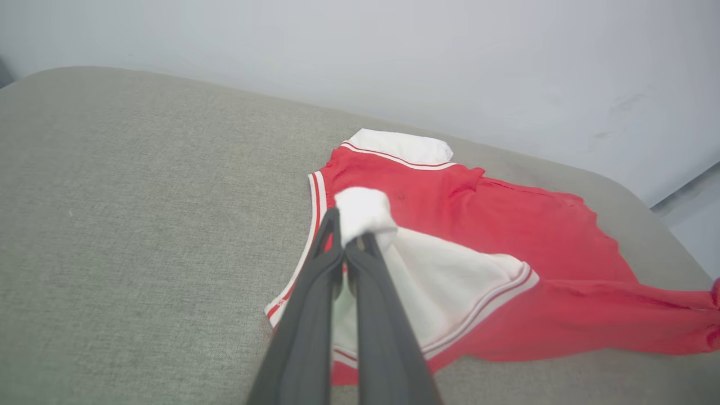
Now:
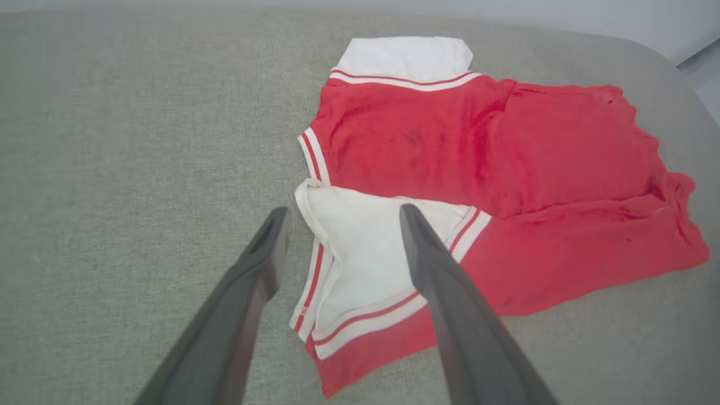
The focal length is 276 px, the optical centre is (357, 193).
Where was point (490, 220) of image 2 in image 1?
moved
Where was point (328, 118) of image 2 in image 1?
[334, 167]
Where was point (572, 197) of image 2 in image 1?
[536, 267]
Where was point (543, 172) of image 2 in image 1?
[509, 243]
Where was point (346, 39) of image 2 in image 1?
[357, 129]
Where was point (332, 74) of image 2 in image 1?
[343, 144]
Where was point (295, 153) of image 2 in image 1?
[303, 187]
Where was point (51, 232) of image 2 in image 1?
[91, 198]
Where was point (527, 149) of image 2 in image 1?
[495, 223]
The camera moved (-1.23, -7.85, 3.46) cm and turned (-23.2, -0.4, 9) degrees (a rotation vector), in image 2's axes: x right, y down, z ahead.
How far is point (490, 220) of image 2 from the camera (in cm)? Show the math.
In image 1: it moved, so can't triangulate
Estimated depth: about 22.8 cm
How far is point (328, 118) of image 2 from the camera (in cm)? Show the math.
In image 1: (334, 167)
Lens distortion: small
Corrected for the turn = (334, 167) rotated by (23.2, 0.4, -9) degrees = (319, 48)
Disparity in y = 48 - 118 = -70 px
Pixels from centre = 48 - 193 = -145 px
Depth = (focal length * move down - pixels from centre * move ahead) / disparity = (276 * (-7.85) - (-145) * 3.46) / (-70) = (-2166.6 - (-501.7)) / (-70) = -1664.9 / (-70) = 23.8 cm
